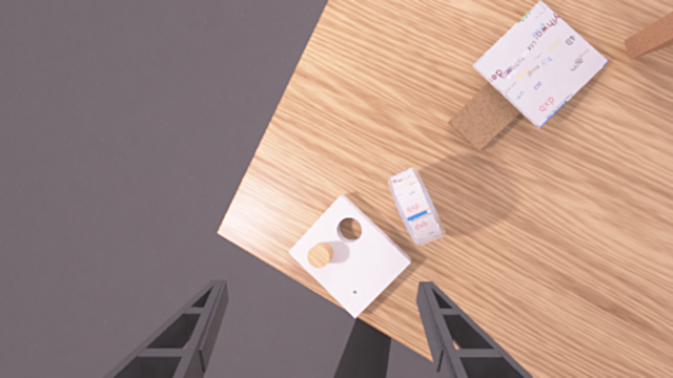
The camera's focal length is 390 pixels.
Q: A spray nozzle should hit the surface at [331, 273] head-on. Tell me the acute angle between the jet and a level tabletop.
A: 90°
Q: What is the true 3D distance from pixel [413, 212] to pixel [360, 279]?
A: 5.1 inches
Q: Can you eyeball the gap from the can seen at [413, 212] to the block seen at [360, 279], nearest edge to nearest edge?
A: 1.0 inches
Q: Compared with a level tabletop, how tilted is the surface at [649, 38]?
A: 90°
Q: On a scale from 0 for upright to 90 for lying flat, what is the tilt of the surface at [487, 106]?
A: 90°
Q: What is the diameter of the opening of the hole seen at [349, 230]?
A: 1.3 inches
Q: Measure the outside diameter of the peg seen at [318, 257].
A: 1.1 inches
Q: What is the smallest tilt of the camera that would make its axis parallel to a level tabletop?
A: 78°
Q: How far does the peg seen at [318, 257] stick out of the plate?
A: 1.0 inches
